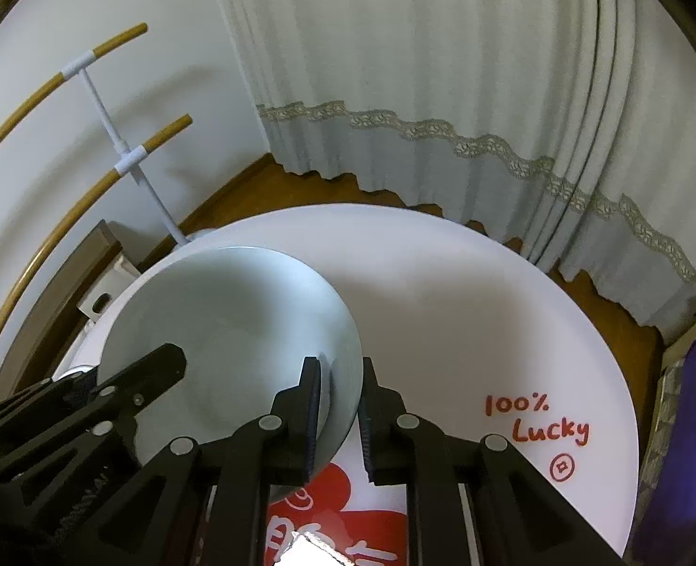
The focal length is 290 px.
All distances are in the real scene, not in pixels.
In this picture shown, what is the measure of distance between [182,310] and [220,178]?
1.465 metres

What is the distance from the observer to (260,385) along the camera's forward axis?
14.6 centimetres

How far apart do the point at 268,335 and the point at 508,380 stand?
0.492ft

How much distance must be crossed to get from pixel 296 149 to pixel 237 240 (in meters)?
1.189

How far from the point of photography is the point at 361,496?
130mm

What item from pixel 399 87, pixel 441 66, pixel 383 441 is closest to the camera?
pixel 383 441

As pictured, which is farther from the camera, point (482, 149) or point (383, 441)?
point (482, 149)

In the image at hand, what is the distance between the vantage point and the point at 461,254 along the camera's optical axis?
213 millimetres

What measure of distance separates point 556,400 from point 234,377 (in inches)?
7.96

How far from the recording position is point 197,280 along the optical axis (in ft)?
0.464

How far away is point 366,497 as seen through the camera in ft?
0.426

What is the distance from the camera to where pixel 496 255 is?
8.18 inches

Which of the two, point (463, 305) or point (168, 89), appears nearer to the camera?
point (463, 305)

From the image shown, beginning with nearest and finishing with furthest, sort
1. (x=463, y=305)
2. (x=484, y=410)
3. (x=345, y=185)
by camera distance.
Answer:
(x=484, y=410) < (x=463, y=305) < (x=345, y=185)

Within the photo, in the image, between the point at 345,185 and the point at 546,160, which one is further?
the point at 345,185

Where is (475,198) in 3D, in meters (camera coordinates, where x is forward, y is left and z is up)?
(0.947, -0.464, 0.309)

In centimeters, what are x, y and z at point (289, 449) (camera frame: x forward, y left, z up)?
(6.9, 1.6, -4.5)

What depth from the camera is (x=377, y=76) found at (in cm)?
77.7

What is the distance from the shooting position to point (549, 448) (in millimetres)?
125

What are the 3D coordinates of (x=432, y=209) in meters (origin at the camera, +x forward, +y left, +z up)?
(1.146, -0.352, 0.307)

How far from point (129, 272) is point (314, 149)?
37.62 inches

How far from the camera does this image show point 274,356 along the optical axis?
0.496ft

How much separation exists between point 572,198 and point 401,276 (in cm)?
75.2
